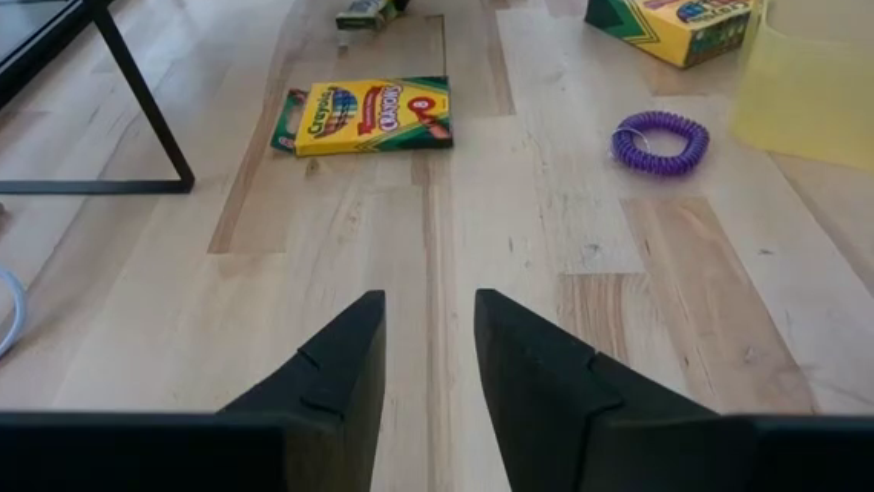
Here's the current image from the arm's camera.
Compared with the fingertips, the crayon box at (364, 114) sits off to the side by 2.7 cm to the left.
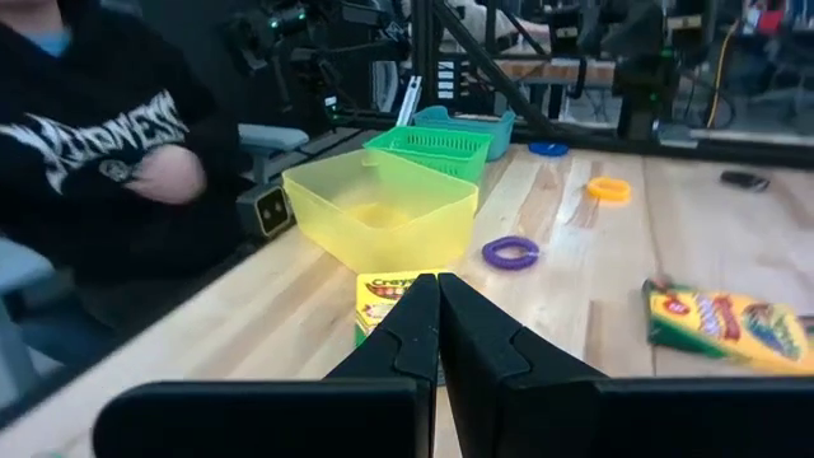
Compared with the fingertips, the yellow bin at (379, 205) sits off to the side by 4.3 cm to the left.
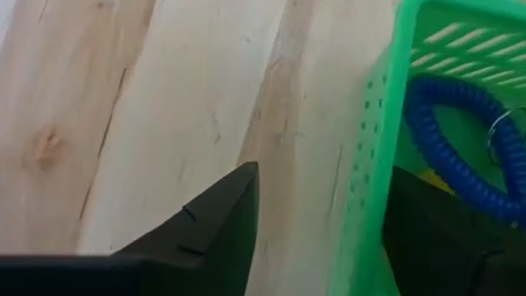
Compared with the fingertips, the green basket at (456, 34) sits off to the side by 3.7 cm to the right.
